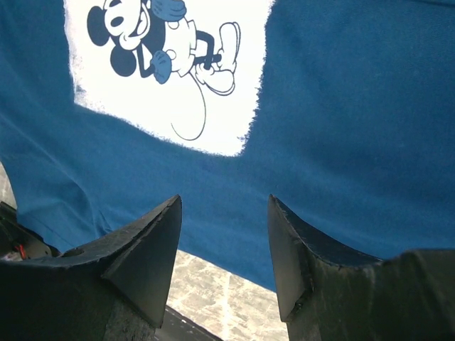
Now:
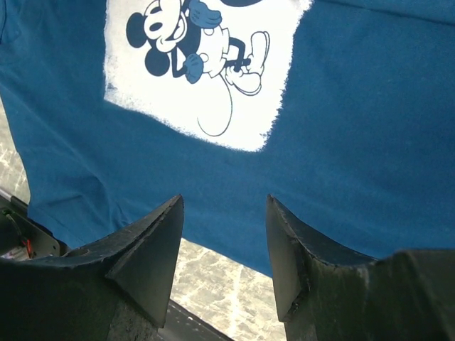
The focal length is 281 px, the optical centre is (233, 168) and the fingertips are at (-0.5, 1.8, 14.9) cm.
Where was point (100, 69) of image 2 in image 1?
[66, 71]
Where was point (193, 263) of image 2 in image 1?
[182, 269]
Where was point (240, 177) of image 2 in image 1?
[220, 183]
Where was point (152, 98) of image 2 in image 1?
[122, 100]
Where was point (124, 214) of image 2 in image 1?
[106, 222]
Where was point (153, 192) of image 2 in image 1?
[134, 199]
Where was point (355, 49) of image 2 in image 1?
[337, 39]
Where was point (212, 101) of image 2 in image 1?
[184, 102]
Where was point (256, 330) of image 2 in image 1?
[249, 334]
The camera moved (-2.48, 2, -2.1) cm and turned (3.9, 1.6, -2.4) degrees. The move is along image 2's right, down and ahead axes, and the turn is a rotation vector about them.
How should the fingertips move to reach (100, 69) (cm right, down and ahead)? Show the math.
Match in image 1: (66, 71)
Lens distortion: small
Without the rotation = (66, 71) rotated by (-3.9, -1.6, 2.4) degrees = (63, 84)
Disparity in x = 63 - 100 = -37 px
Pixels from centre = 63 - 233 = -170 px
Depth = (focal length * move right - pixels from centre * move ahead) / disparity = (281 * (-2.48) - (-170) * (-2.1)) / (-37) = (-696.88 - 357) / (-37) = -1053.88 / (-37) = 28.5 cm
Right of the camera: about -13.6 cm
Down from the camera: about -10.2 cm
From the fingertips = (right, down, depth) - fingertips = (-13.6, -10.2, 28.5) - (-0.5, 1.8, 14.9) = (-13.1, -12.0, 13.6) cm
Would closing now pinch that exact spot? no
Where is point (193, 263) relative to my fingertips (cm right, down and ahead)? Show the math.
Match in image 1: (182, 269)
Lens distortion: small
Without the rotation = (182, 269) rotated by (-3.9, -1.6, 2.4) degrees = (168, 289)
Disparity in y = 289 - 263 = 26 px
Pixels from centre = 289 - 168 = 121 px
Depth = (focal length * move down - pixels from centre * move ahead) / disparity = (281 * 2 - 121 * (-2.1)) / 26 = (562 - (-254.1)) / 26 = 816.1 / 26 = 31.4 cm
Right of the camera = (x - centre x) * depth / focal length = (193 - 233) * 31.4 / 281 = -4.5 cm
Down from the camera = (y - centre y) * depth / focal length = (263 - 168) * 31.4 / 281 = 10.6 cm
From the fingertips = (right, down, depth) - fingertips = (-4.5, 10.6, 31.4) - (-0.5, 1.8, 14.9) = (-4.0, 8.8, 16.5) cm
Would closing now pinch that exact spot? no
